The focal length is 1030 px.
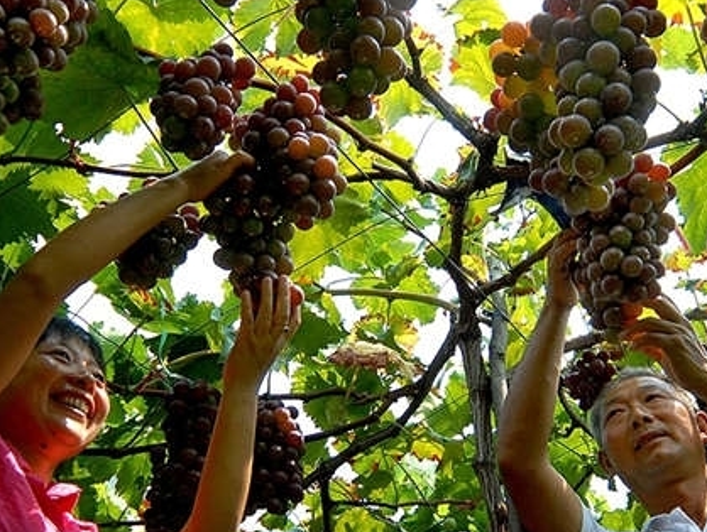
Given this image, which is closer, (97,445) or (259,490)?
(259,490)

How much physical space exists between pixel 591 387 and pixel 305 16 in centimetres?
214

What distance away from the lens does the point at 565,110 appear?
5.70 feet

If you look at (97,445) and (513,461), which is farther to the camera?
(97,445)

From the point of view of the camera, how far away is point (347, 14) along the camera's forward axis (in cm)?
173

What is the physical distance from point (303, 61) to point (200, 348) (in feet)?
3.75

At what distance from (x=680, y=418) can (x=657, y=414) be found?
0.08 metres

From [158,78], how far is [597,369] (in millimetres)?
1930

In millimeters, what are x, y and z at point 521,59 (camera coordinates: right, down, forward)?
(320, -391, 1953)

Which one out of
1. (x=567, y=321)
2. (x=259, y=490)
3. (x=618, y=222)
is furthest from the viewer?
(x=259, y=490)

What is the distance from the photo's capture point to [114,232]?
6.56ft

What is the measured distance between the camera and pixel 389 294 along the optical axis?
3.34m

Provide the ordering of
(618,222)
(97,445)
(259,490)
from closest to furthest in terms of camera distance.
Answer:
(618,222) < (259,490) < (97,445)

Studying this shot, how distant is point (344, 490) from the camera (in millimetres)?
4548

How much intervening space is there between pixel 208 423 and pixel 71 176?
2.71 ft

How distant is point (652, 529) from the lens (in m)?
2.75

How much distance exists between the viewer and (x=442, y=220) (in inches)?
156

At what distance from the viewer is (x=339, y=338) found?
358cm

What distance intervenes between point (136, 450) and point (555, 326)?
1576 mm

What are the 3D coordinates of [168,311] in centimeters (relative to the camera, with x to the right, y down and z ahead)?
(-68, 17, 385)

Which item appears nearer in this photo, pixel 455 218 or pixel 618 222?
pixel 618 222

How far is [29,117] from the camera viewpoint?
179 centimetres

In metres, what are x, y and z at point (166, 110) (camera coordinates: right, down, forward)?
(-0.36, -0.30, 2.05)
